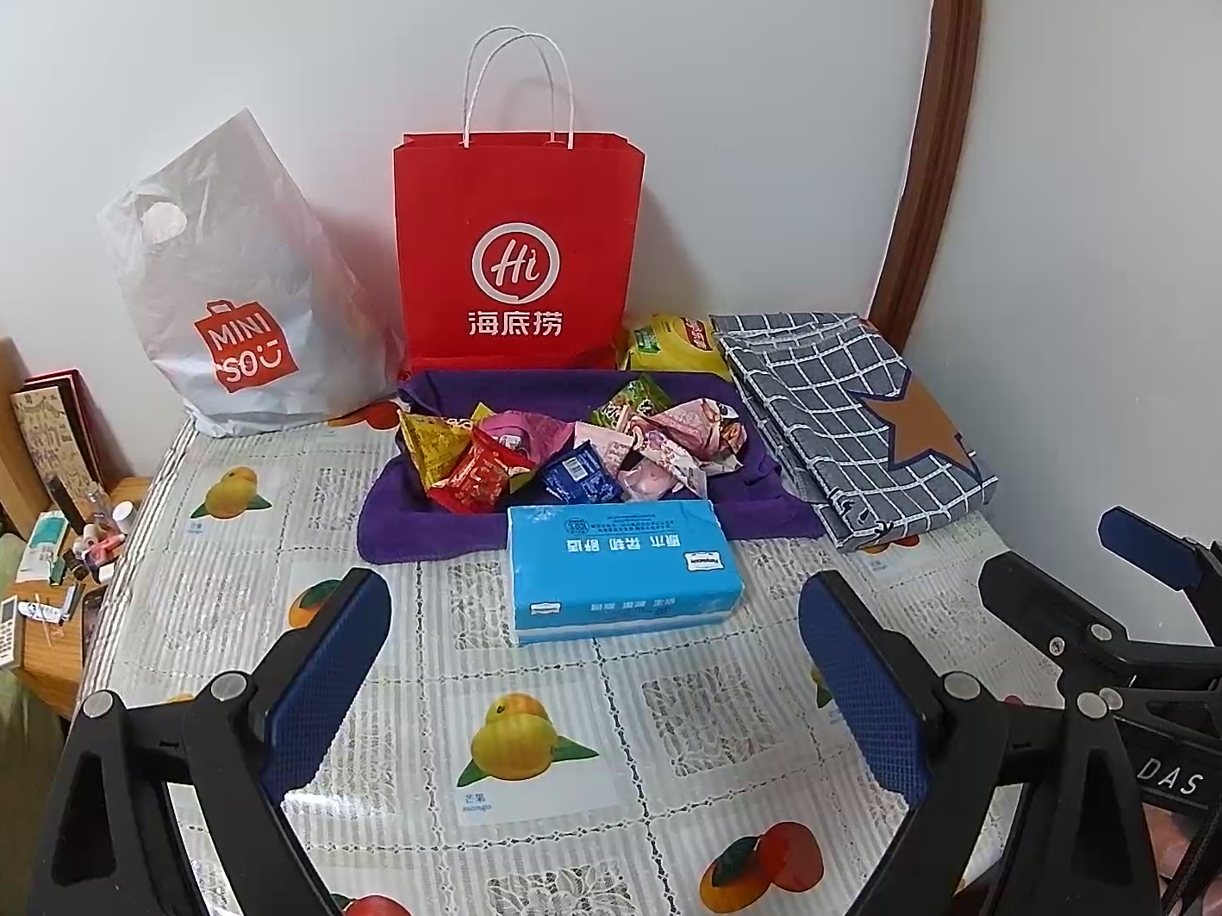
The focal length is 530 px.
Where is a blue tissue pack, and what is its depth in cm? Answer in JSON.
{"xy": [614, 566], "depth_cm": 34.0}
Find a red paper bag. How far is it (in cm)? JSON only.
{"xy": [514, 227], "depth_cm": 46.6}
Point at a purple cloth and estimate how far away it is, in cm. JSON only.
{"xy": [399, 523], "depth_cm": 38.1}
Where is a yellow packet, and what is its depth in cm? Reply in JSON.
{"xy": [672, 340], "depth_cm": 62.0}
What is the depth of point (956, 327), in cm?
63.3
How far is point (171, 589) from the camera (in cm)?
32.2
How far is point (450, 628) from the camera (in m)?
0.35
